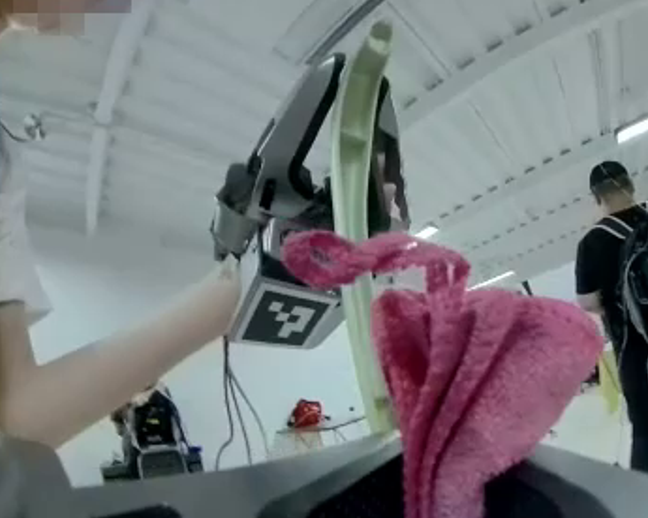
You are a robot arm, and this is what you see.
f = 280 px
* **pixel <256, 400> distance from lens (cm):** 292.2
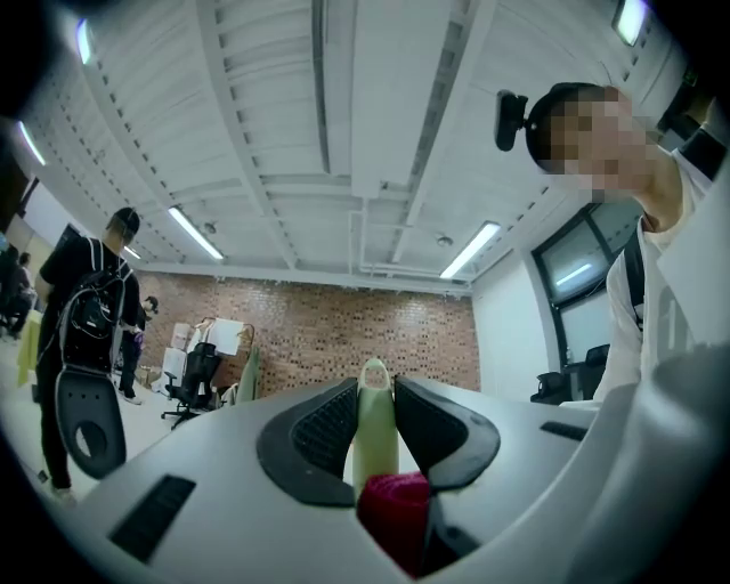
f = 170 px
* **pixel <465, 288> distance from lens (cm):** 306.6
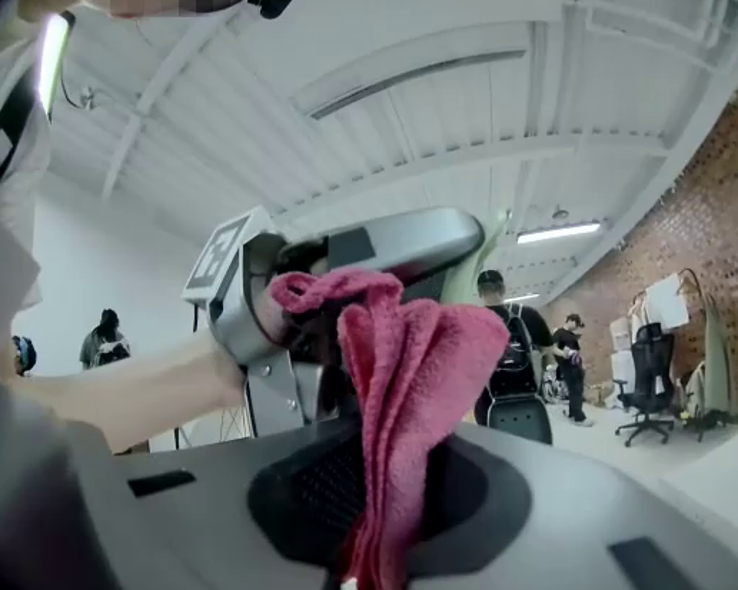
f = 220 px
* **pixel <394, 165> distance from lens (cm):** 189.5
